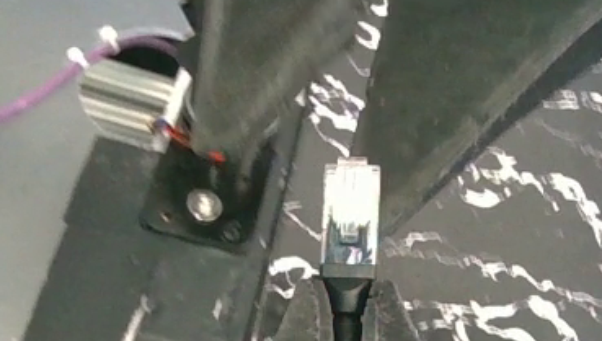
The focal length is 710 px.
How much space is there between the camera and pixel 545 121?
55.2 centimetres

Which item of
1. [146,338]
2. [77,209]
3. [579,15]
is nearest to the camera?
[579,15]

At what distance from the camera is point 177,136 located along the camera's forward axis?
46.8 cm

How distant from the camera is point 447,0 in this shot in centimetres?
16.7

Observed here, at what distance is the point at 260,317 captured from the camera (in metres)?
0.42

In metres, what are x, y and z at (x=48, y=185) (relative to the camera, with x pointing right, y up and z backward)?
(-0.152, -0.009, -0.443)

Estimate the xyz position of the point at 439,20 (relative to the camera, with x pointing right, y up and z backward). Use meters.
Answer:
(0.033, 0.035, -0.167)

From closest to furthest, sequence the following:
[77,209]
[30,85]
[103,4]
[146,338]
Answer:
1. [146,338]
2. [77,209]
3. [30,85]
4. [103,4]

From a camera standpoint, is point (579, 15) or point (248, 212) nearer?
point (579, 15)

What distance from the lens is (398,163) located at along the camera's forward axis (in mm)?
160

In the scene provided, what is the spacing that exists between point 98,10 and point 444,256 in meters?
0.30

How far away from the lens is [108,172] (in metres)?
0.46

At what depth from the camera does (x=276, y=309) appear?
429 millimetres

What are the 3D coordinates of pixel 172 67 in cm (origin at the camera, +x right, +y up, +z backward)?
(-8.7, 7.0, -49.8)

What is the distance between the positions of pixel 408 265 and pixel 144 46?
238mm

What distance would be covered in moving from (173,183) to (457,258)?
19.3cm

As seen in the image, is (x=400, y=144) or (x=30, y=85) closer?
(x=400, y=144)

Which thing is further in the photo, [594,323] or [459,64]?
[594,323]

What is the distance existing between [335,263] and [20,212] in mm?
335

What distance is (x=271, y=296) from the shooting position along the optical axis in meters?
0.43

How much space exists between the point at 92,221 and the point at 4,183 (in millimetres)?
57

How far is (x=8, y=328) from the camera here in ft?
1.29

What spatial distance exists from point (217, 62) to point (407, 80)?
53mm
